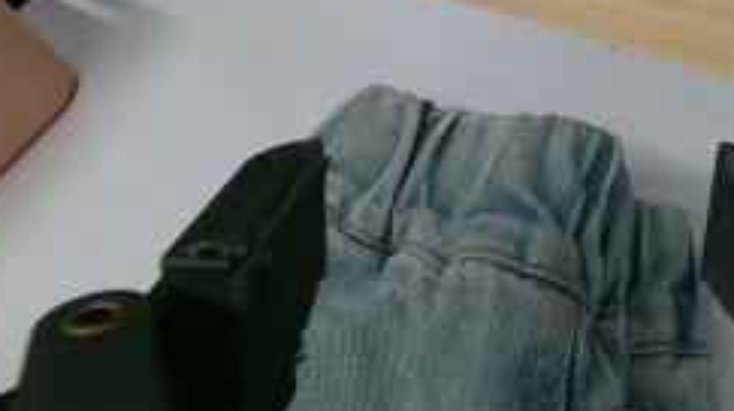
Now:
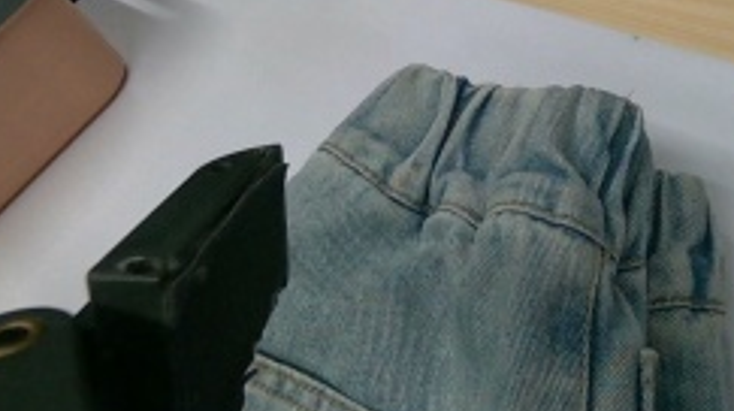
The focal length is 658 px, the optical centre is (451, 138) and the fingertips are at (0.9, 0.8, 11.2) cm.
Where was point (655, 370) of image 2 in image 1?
out of view
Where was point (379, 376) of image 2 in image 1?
out of view
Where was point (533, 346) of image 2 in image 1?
out of view
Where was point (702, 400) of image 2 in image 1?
out of view
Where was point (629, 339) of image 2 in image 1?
[608, 401]
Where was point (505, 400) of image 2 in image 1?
out of view
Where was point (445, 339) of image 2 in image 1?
[409, 394]
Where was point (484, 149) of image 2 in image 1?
[450, 183]
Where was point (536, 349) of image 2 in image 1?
out of view
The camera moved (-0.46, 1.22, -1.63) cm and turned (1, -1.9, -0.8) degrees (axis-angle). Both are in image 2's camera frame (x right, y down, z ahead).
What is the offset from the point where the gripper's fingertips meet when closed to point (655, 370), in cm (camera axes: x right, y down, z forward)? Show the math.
In image 1: out of view, so can't triangulate
Depth ≈ 15.7 cm
Right of the camera = (x - centre x) * depth / focal length = (655 - 451) * 15.7 / 658 = 4.9 cm
Down from the camera = (y - centre y) * depth / focal length = (370 - 138) * 15.7 / 658 = 5.5 cm
Offset = (right, down, depth) - fingertips = (4.9, 5.5, 15.7) - (0.9, 0.8, 11.2) = (4.0, 4.7, 4.5) cm
Is that point where the fingertips would close? no
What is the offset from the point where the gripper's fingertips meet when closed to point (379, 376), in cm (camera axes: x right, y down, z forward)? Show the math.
In image 1: out of view, so can't triangulate
Depth ≈ 17.9 cm
Right of the camera = (x - centre x) * depth / focal length = (379 - 451) * 17.9 / 658 = -2.0 cm
Down from the camera = (y - centre y) * depth / focal length = (376 - 138) * 17.9 / 658 = 6.5 cm
Offset = (right, down, depth) - fingertips = (-2.0, 6.5, 17.9) - (0.9, 0.8, 11.2) = (-2.9, 5.7, 6.7) cm
Is that point where the fingertips would close? no
